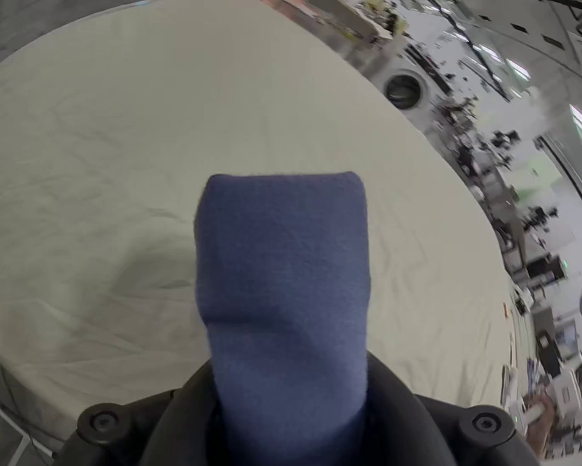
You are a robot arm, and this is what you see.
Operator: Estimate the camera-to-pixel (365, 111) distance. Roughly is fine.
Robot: About 62cm
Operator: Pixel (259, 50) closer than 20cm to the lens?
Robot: Nope
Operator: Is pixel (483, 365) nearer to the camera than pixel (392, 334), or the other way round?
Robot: Pixel (392, 334)
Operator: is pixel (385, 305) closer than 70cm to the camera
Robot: Yep
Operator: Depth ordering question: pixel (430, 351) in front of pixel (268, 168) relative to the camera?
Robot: Nope
